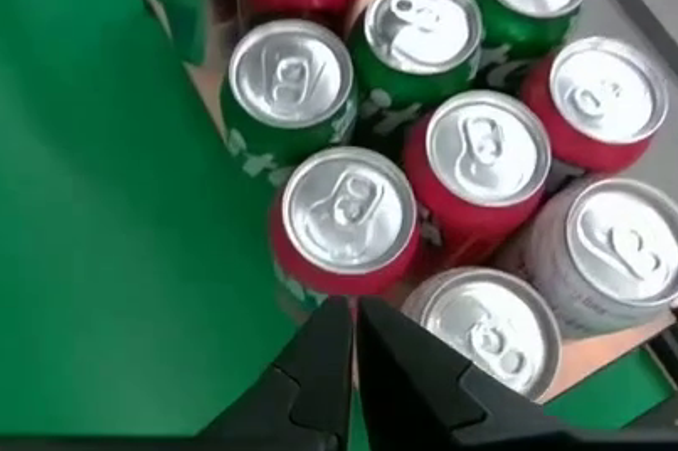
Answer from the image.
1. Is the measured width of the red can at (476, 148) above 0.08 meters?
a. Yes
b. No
b. No
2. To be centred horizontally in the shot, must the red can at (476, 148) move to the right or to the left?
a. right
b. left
b. left
